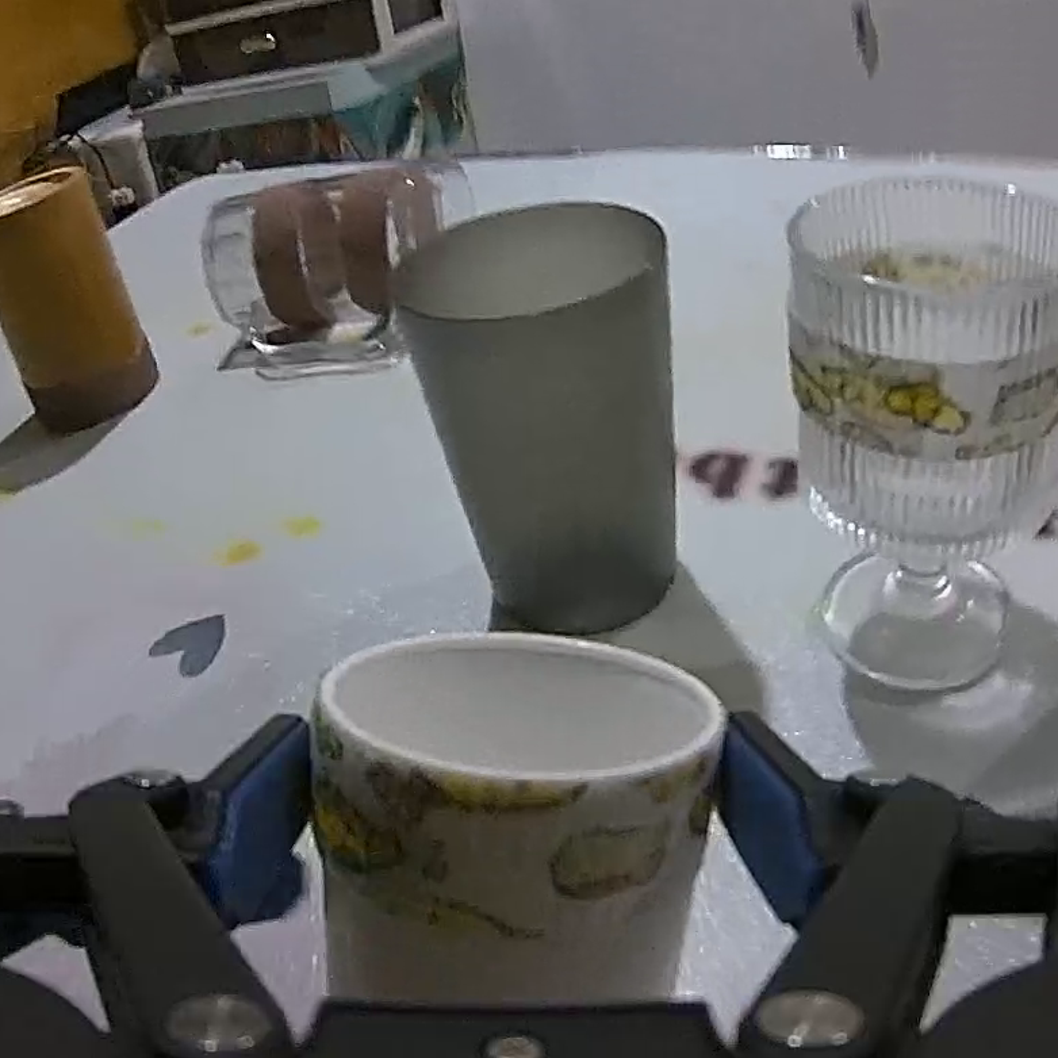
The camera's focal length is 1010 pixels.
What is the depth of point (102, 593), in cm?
36.4
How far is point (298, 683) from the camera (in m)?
0.306
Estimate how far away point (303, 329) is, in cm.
49.7
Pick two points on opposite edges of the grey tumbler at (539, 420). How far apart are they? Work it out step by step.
Actual span ≈ 6.3 cm
Endpoints: (435, 426), (672, 413)
Span in the image = sqrt((672 - 435)^2 + (426 - 413)^2) = 237 px
